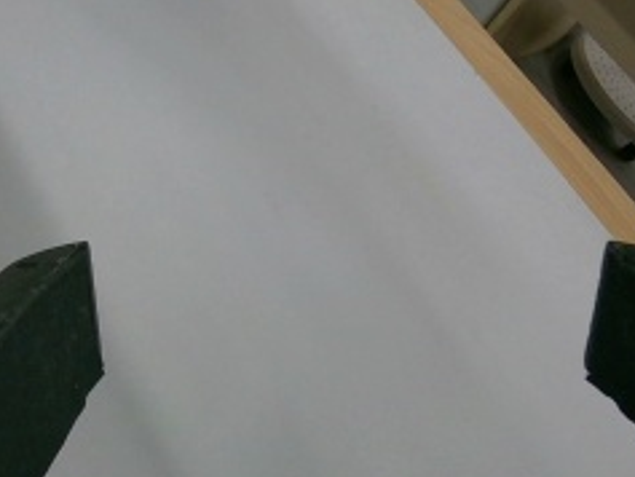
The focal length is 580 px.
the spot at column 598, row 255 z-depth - 36.9 cm
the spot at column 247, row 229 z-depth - 25.7 cm
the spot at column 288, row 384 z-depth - 22.8 cm
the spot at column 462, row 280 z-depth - 30.3 cm
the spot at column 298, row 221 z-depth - 27.3 cm
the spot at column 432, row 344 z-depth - 27.2 cm
